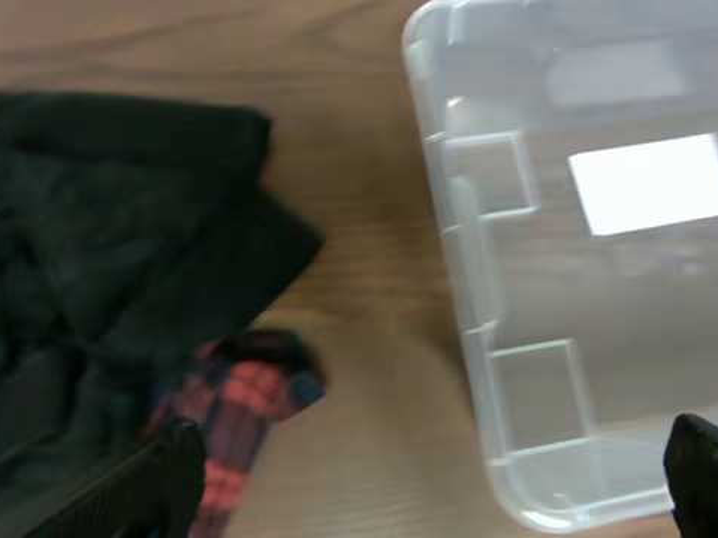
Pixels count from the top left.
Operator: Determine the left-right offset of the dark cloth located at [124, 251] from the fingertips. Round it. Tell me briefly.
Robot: That's 7 inches left.
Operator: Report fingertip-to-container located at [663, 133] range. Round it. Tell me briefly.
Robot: Something like 15 inches.
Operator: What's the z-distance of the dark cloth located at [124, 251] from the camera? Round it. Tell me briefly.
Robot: The depth is 11 inches.
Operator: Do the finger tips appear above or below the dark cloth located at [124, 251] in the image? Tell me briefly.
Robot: The finger tips appear below the dark cloth located at [124, 251] in the image.
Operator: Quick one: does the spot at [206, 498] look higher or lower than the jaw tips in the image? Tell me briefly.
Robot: In the image, the spot at [206, 498] appears lower than the jaw tips.
